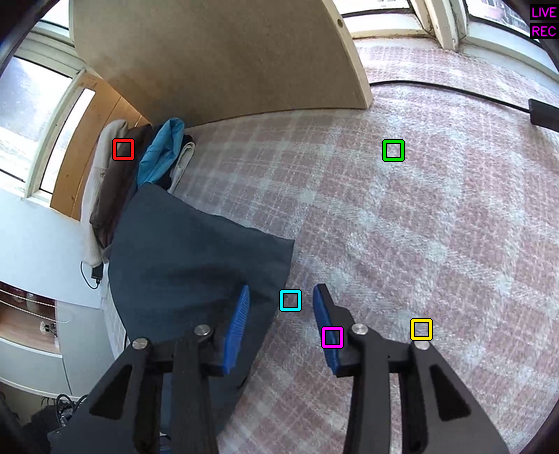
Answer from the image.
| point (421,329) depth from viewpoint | 9.7 cm |
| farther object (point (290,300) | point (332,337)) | Point (290,300) |
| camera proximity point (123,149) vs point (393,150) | Point (393,150) |
